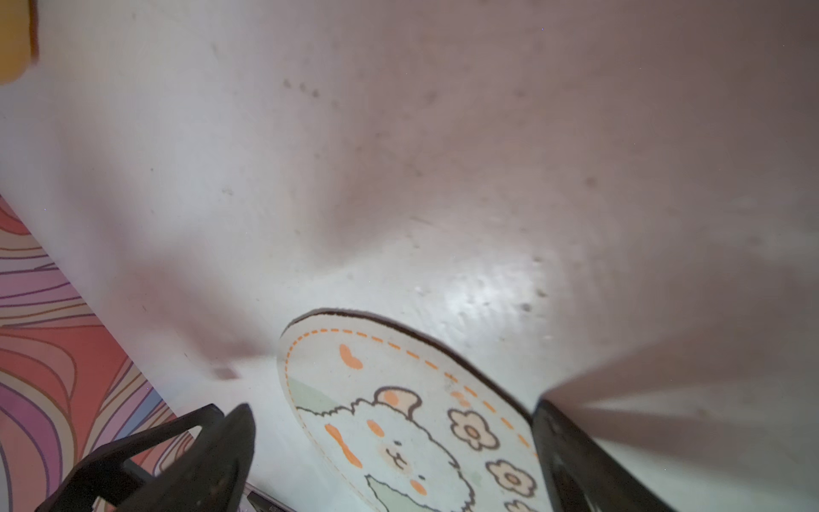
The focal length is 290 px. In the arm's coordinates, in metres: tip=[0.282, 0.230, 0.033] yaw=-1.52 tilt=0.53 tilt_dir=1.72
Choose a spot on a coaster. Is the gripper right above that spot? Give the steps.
Coaster: pixel (419, 432)
Spot straight below the gripper: (433, 363)
Offset right in the image ≈ -0.005 m
Offset up in the image ≈ -0.050 m
Image right, in the arm's axes = (cos(yaw), sin(yaw)) = (cos(-1.52), sin(-1.52)) = (0.051, -0.999)
Image up, in the arm's axes = (-sin(yaw), cos(yaw)) = (0.999, 0.051)
Move = offset right * image right + offset up * image up = -0.005 * (0.051, -0.999) + (-0.050) * (0.999, 0.051) = (-0.050, 0.002) m
Target = tip + move = (0.282, 0.230) + (-0.050, 0.002) = (0.232, 0.232) m
Distance to move = sqrt((-0.050)^2 + 0.002^2) = 0.050 m
Lined up (within 0.02 m)? 0.050 >= 0.02, so no
